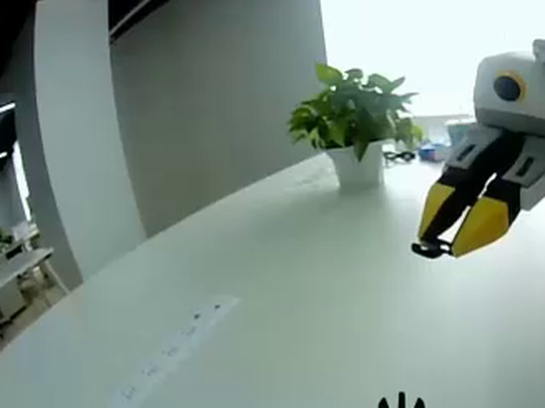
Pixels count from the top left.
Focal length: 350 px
Give a pixel on a white table, and its distance along the optical axis in inches. If it isn't there, say "null".
=> x=540, y=334, 9.8 inches
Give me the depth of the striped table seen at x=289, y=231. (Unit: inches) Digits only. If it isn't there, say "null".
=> null
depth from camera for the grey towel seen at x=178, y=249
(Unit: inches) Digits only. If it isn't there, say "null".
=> null
